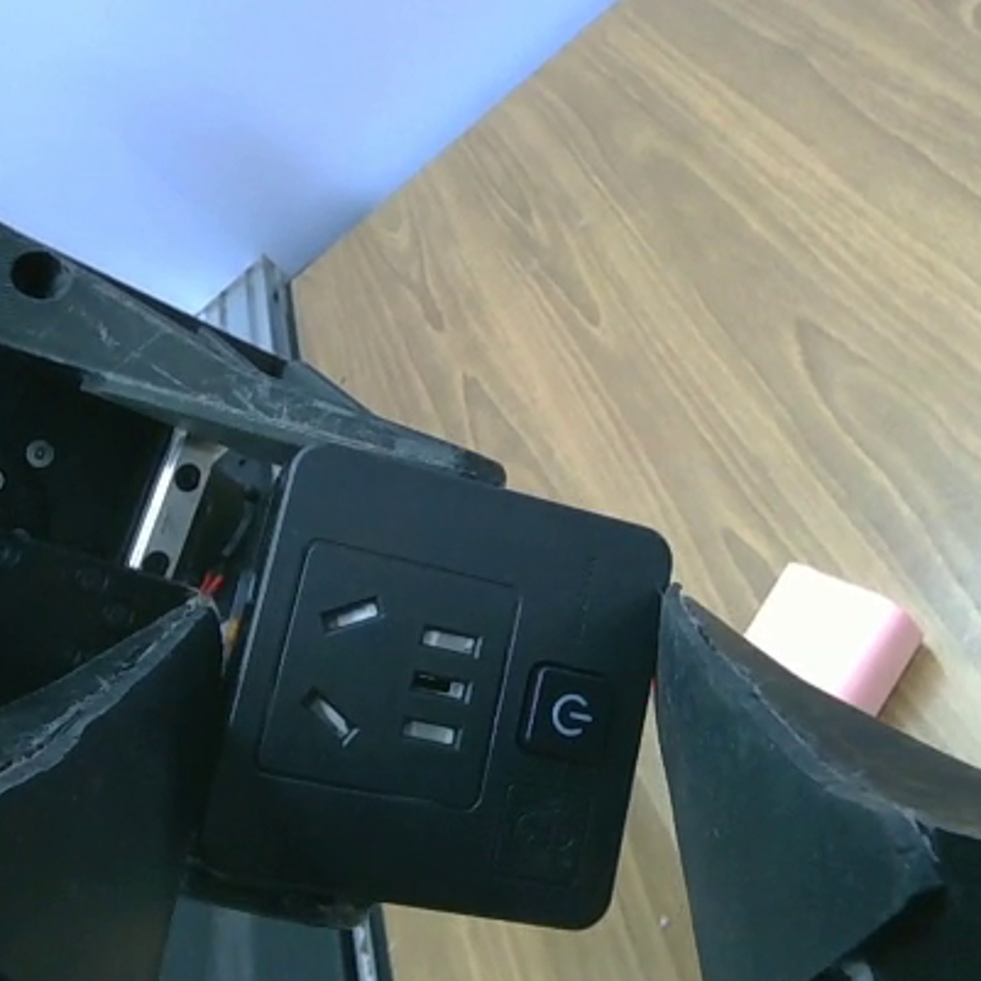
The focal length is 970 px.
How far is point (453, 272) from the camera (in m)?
0.571
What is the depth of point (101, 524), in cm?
19.1
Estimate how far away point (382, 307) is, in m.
0.604
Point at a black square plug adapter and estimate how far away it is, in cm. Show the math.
Position in the image: (446, 659)
Edges: (399, 902), (479, 482)
Span in pixels = √((479 − 399)² + (902 − 482)²) = 428 px
Actual span ≈ 5.8 cm
Distance from the camera = focal length × actual span / span in pixels = 970 × 5.8 / 428 = 13.1 cm
